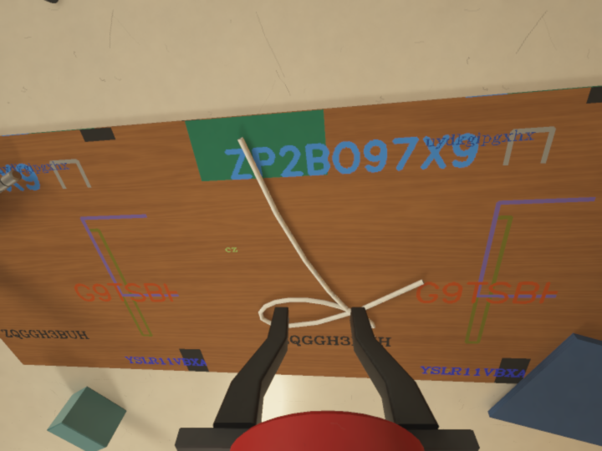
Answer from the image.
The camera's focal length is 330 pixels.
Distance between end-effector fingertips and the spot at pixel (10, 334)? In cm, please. Around 29.9 centimeters.
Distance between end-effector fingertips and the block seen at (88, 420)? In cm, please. Around 29.6 centimeters.
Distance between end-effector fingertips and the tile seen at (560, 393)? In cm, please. Around 21.6 centimeters.
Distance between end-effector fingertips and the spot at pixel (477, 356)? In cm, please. Around 15.4 centimeters.
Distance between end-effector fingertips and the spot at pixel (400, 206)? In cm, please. Around 7.4 centimeters.
